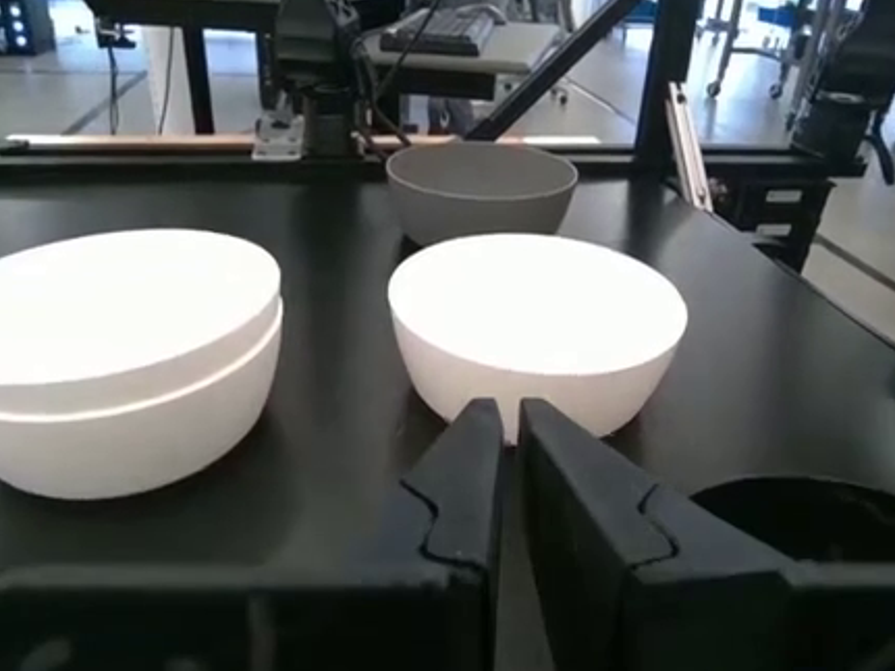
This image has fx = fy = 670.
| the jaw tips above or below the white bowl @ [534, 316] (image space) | below |
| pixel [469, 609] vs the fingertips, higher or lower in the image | lower |
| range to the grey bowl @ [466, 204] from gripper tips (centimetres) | 39 |
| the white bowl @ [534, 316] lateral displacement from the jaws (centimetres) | right 4 |
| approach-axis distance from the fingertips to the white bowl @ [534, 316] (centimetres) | 30 |
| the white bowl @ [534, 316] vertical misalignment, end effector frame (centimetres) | down 9 |
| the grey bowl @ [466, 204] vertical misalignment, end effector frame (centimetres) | down 4 |
